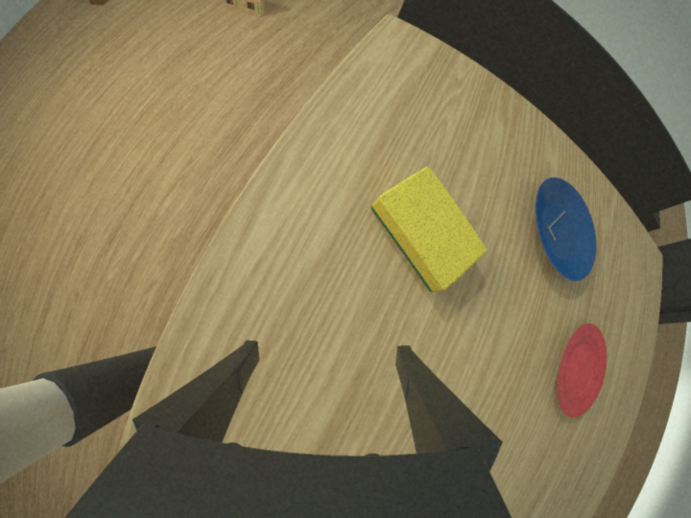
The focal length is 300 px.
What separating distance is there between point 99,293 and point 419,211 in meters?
1.383

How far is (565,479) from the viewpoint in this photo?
308mm

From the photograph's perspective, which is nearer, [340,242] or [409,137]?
[340,242]

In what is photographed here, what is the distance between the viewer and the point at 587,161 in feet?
1.399

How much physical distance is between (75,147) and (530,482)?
2.124m

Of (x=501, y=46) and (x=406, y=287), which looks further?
(x=501, y=46)

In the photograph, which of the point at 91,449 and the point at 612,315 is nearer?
the point at 612,315

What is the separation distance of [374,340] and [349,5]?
88.74 inches

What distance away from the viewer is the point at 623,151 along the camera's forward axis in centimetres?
47.5

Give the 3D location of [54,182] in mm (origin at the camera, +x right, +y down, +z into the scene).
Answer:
(-1555, -407, 1009)

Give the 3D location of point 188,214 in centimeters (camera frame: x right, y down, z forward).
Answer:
(-67.1, -19.1, 114.4)

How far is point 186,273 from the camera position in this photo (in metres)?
1.104

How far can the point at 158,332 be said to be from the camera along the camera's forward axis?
103.9 cm

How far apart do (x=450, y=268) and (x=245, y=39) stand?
181.9cm

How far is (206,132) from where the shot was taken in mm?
1218

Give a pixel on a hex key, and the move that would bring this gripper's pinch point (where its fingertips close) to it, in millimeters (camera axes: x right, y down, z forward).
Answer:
(554,223), offset (318, -105, 208)

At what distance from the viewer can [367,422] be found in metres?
0.275

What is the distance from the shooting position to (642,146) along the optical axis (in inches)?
16.60

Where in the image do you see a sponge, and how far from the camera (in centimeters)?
(429, 229), 28.7 centimeters

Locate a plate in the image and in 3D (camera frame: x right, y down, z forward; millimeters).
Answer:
(582, 370), at (368, 174, 338)
